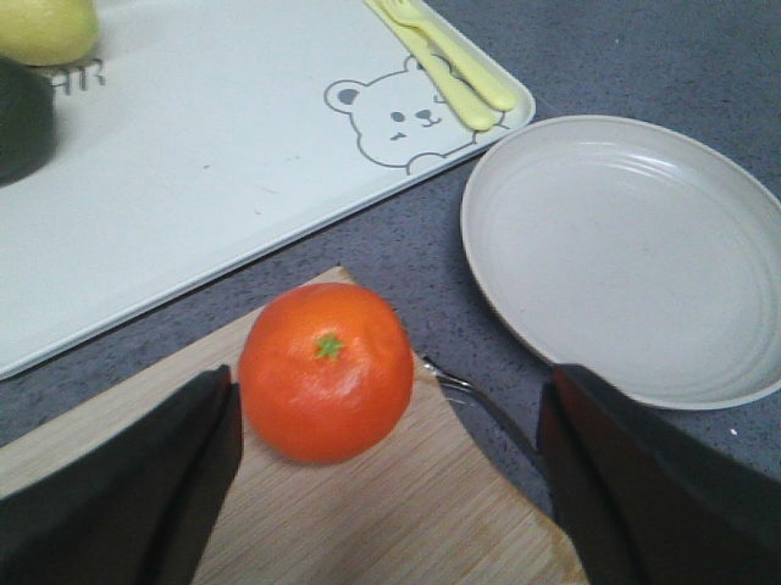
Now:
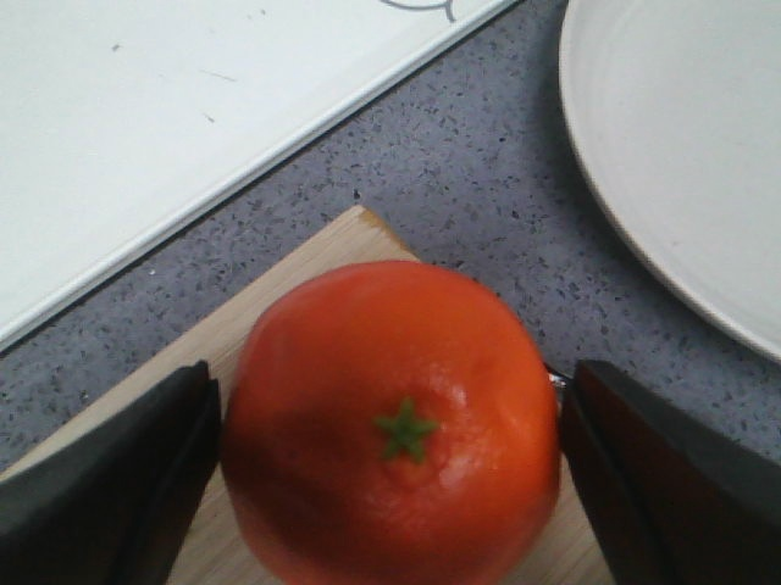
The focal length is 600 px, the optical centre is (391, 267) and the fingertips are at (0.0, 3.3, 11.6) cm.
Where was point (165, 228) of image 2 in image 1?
[224, 267]
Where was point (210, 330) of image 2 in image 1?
[238, 327]
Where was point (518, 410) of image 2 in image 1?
[385, 347]
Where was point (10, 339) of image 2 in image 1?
[119, 320]
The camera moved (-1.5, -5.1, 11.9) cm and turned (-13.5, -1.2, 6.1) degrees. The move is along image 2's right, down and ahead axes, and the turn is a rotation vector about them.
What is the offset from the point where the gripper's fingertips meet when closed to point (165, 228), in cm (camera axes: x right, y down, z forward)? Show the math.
In image 1: (224, 267)
Lens distortion: small
With the camera's turn undone = (224, 267) rotated by (13.5, 1.2, -6.1) degrees = (227, 141)
Shift in y = 141 - 228 = -87 px
Pixels from centre = 141 - 267 = -126 px
Depth = (focal length · move down - pixels from centre · move ahead) / shift = (600 · (-5.1) - (-126) · 11.9) / (-87) = (-3060 - (-1499.4)) / (-87) = -1560.6 / (-87) = 17.9 cm
Right of the camera = (x - centre x) · depth / focal length = (165 - 391) · 17.9 / 600 = -6.7 cm
Down from the camera = (y - centre y) · depth / focal length = (228 - 267) · 17.9 / 600 = -1.2 cm
Offset = (right, down, depth) - fingertips = (-6.7, -1.2, 17.9) - (0.0, 3.3, 11.6) = (-6.7, -4.5, 6.3) cm
Is that point where the fingertips would close? no
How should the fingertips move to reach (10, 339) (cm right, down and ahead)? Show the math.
In image 1: (119, 320)
Lens distortion: small
With the camera's turn undone = (119, 320) rotated by (13.5, 1.2, -6.1) degrees = (133, 206)
Shift in y = 206 - 339 = -133 px
Pixels from centre = 206 - 267 = -61 px
Depth = (focal length · move down - pixels from centre · move ahead) / shift = (600 · (-5.1) - (-61) · 11.9) / (-133) = (-3060 - (-725.9)) / (-133) = -2334.1 / (-133) = 17.5 cm
Right of the camera = (x - centre x) · depth / focal length = (10 - 391) · 17.5 / 600 = -11.1 cm
Down from the camera = (y - centre y) · depth / focal length = (339 - 267) · 17.5 / 600 = 2.1 cm
Offset = (right, down, depth) - fingertips = (-11.1, 2.1, 17.5) - (0.0, 3.3, 11.6) = (-11.1, -1.2, 5.9) cm
Is that point where the fingertips would close? no
